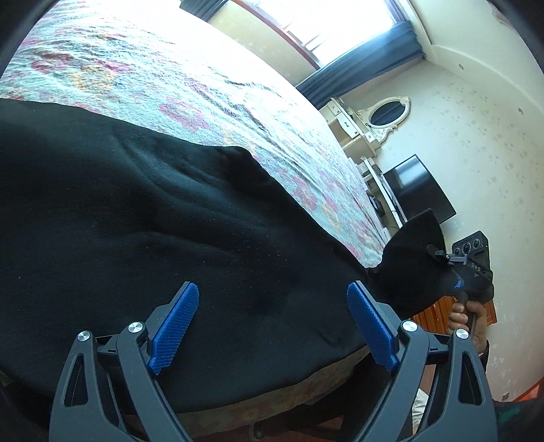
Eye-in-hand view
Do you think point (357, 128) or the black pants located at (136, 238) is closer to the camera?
the black pants located at (136, 238)
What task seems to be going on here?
Someone seems to be using hand-held grippers to fold or spread out a dark piece of fabric.
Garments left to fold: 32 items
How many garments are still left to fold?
There are 32 items left to fold.
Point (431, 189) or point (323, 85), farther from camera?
point (323, 85)
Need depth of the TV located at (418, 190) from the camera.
about 1.68 m
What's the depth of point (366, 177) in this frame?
about 2.03 m
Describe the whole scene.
This is a bedroom seen through a wide-angle lens, with a bed covered in a pastel floral spread. A large piece of dark fabric lies across the bed, with gripper fingers close to the camera and another hand-held gripper off to the right. A window with blue curtains, a TV and some white furniture are in the background.
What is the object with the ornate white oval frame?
It is a mirror.
